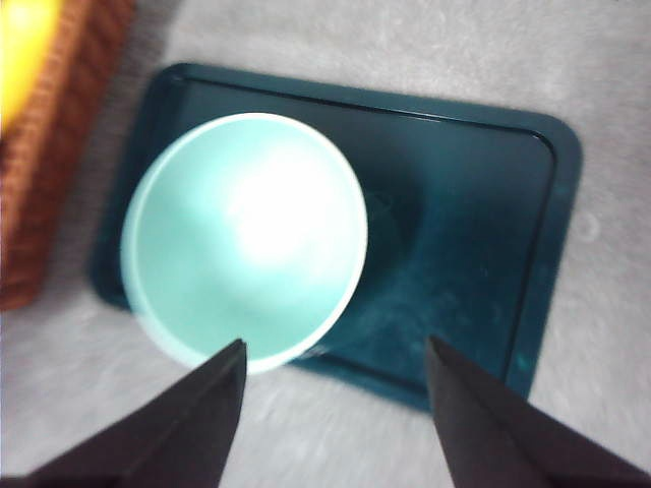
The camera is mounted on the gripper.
Out of the point at <442, 316> and the point at <130, 359>, which one is the farther away? The point at <130, 359>
Quick one: the point at <199, 321> nearer the lens than the point at <104, 168>? Reply YES or NO. YES
What is the distance between the camera and the point at <251, 290> (m)? Approximately 0.263 metres
How far does the camera sit from the point at <365, 168> (m)? Approximately 0.262 metres
How far back from the lens is the point at <200, 222> (m)? Approximately 0.260 metres
Next, the distance between the point at <442, 316> and the point at <365, 168>. (Unit: m) Approximately 0.093 metres
In three-dimensional space, how far apart are the point at <130, 359> and the point at <199, 321> (m)? Approximately 0.084 metres
